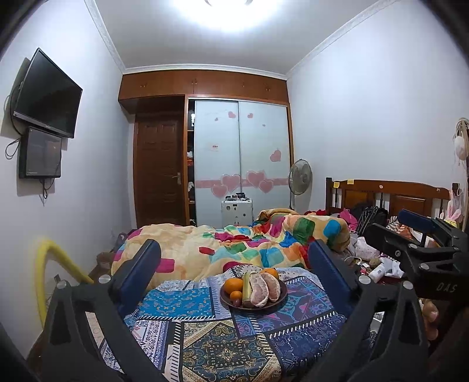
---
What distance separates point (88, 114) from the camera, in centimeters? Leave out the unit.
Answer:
124
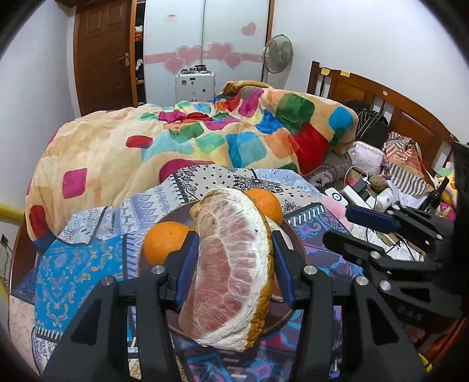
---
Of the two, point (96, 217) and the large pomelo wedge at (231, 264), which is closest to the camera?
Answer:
large pomelo wedge at (231, 264)
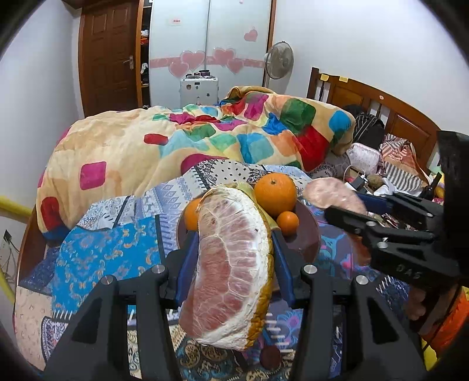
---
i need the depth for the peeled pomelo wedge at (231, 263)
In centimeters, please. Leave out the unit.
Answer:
10
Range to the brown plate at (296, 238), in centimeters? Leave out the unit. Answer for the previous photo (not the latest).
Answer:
21
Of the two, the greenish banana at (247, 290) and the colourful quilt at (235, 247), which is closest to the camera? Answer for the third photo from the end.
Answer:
greenish banana
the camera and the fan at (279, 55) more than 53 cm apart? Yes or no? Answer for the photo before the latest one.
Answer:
yes
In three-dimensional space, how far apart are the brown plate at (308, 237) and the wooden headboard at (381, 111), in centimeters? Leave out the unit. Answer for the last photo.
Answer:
134
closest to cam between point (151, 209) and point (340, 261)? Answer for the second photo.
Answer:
point (340, 261)
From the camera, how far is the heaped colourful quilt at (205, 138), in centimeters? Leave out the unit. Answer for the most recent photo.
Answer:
58
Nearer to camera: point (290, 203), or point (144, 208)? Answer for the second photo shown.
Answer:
point (290, 203)
